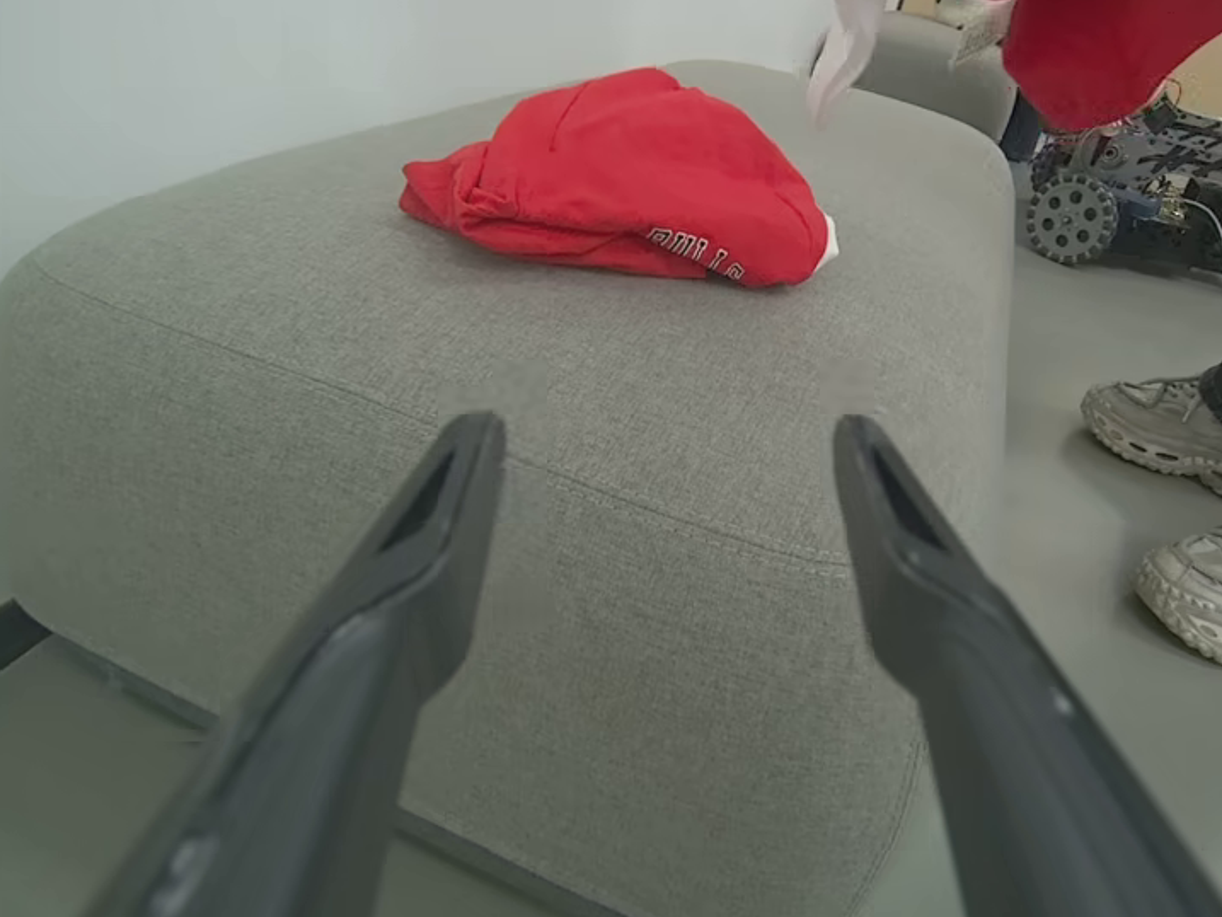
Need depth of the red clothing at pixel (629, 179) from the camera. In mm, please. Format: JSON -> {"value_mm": 439}
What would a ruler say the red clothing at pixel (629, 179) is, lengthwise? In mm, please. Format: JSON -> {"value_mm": 207}
